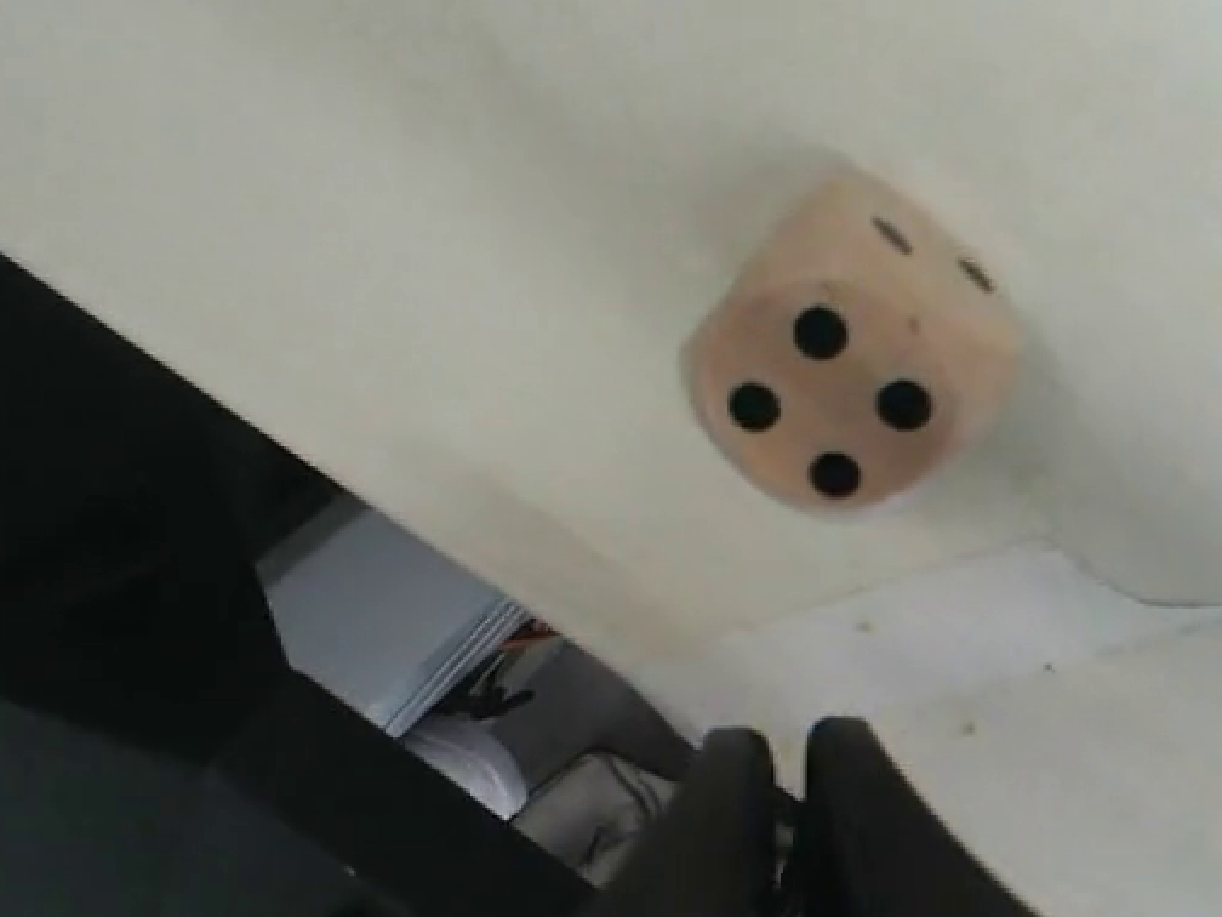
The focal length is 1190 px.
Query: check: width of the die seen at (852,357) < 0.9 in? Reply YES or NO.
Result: NO
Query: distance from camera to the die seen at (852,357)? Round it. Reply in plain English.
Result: The camera is 5 in from the die seen at (852,357).
